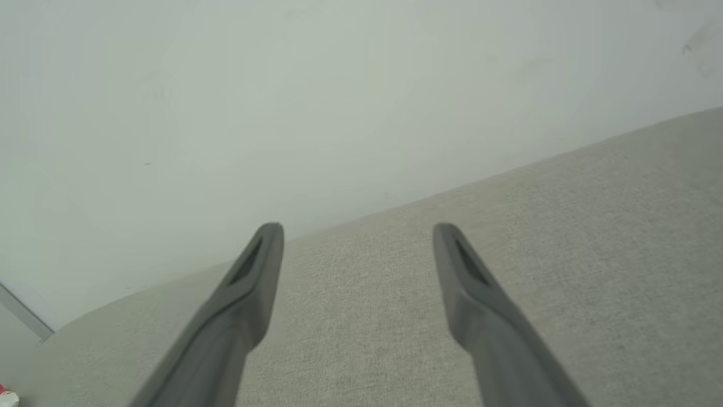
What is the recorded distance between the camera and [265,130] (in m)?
0.622

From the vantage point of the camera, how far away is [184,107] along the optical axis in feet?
2.025

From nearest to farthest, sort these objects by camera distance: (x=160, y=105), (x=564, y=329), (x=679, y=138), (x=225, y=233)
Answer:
(x=564, y=329) < (x=679, y=138) < (x=160, y=105) < (x=225, y=233)

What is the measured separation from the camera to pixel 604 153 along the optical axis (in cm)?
39.9

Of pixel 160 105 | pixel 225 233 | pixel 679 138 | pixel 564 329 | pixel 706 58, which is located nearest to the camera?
pixel 564 329

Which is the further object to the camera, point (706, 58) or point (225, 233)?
point (225, 233)

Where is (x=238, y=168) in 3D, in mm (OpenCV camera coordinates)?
(-216, -61, 659)

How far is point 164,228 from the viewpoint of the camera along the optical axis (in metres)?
0.738

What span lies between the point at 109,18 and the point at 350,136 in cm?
40.8

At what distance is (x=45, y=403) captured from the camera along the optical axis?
0.419 meters

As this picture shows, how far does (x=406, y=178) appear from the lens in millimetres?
637

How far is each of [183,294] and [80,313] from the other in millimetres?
604

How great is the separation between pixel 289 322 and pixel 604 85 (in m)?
0.533

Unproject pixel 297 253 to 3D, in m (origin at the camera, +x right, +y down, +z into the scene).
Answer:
(-0.081, 0.064, 0.480)

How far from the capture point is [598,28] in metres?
0.505

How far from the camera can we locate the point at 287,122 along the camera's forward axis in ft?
2.002

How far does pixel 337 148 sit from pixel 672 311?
1.597ft

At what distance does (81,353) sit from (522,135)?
70.9 centimetres

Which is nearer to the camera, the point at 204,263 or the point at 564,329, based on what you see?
the point at 564,329

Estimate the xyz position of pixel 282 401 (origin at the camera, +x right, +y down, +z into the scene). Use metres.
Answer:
(-0.060, 0.150, 0.279)

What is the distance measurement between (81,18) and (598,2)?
74.5 centimetres

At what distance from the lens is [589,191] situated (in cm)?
34.6
